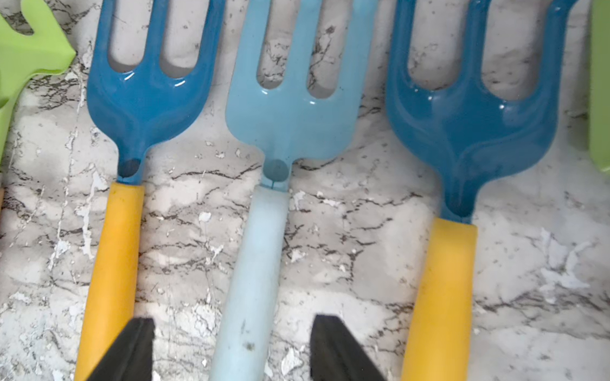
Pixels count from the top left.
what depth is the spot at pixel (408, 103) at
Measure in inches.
7.1 inches.
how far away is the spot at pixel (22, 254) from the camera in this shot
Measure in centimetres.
18.5 centimetres.
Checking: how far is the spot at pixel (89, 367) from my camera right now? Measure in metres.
0.171 metres.
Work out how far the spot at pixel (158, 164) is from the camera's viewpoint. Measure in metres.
0.185 metres.
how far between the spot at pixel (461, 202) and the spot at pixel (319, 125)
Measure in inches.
2.7 inches.
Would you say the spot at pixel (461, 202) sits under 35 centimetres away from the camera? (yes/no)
Yes.
